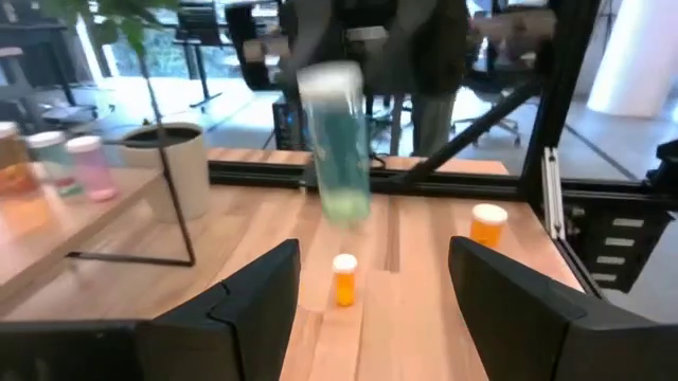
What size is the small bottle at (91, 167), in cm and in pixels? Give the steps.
Physical span ~ 6.4 cm
Opposite edges: (81, 137), (102, 200)
Apparent span = sqrt((102 - 81)**2 + (200 - 137)**2) = 66 px
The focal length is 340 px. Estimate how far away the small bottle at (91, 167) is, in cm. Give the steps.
Depth = focal length * physical span / apparent span = 340 * 6.4 / 66 = 33.0 cm
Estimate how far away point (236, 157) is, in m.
0.804
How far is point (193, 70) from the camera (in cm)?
399.5
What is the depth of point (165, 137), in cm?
56.3
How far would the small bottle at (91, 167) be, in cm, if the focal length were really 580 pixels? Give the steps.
Depth = focal length * physical span / apparent span = 580 * 6.4 / 66 = 56.2 cm
